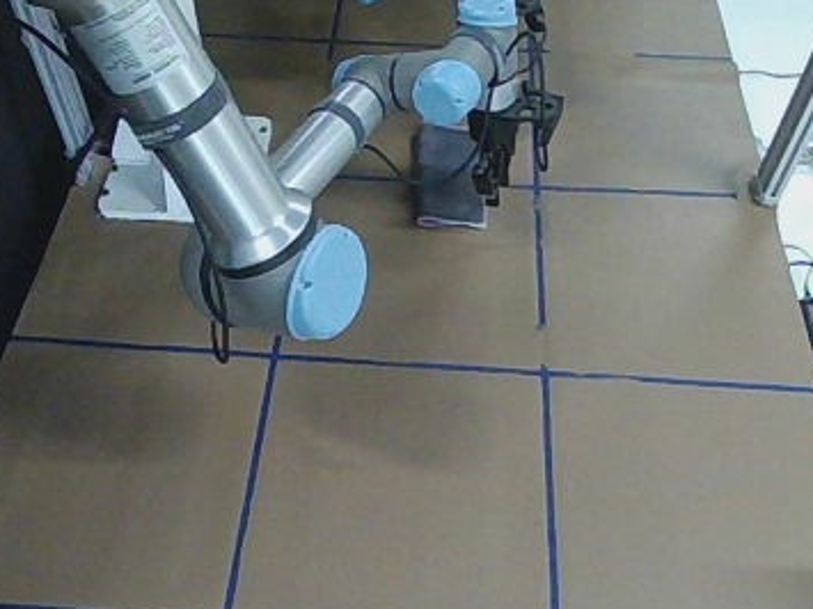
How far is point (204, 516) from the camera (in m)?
1.11
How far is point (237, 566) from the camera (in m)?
1.06
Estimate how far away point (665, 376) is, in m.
1.24
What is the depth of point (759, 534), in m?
1.09
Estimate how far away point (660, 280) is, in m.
1.35
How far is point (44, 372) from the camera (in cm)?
123.4
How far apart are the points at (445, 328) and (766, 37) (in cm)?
121.6
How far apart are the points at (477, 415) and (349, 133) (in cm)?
42.0
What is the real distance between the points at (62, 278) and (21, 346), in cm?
14.3
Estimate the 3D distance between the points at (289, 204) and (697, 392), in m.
0.70
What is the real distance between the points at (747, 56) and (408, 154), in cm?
89.6
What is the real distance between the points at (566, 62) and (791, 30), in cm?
63.4
